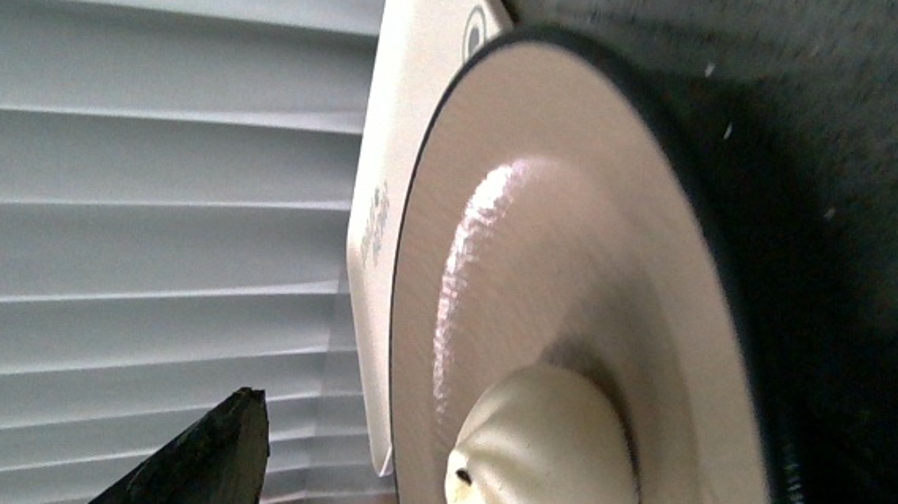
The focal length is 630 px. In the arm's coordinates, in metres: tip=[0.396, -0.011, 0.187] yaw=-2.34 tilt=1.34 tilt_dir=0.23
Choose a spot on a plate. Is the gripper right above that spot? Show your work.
Plate: at (555, 247)
Going straight down, the gripper lands at: (859, 392)
Offset right in the picture ≈ -0.079 m
Offset up in the picture ≈ 0.031 m
Picture right, in the arm's axes = (cos(yaw), sin(yaw)) = (cos(-2.34), sin(-2.34)) = (-0.696, -0.718)
Picture up, in the arm's axes = (-sin(yaw), cos(yaw)) = (0.718, -0.696)
Move = offset right * picture right + offset up * picture up = -0.079 * (-0.696, -0.718) + 0.031 * (0.718, -0.696) = (0.077, 0.035) m
Target = tip + move = (0.396, -0.011) + (0.077, 0.035) = (0.473, 0.024) m
Distance to move = sqrt(0.077^2 + 0.035^2) = 0.085 m
Lined up (within 0.02 m)? 0.085 >= 0.02, so no
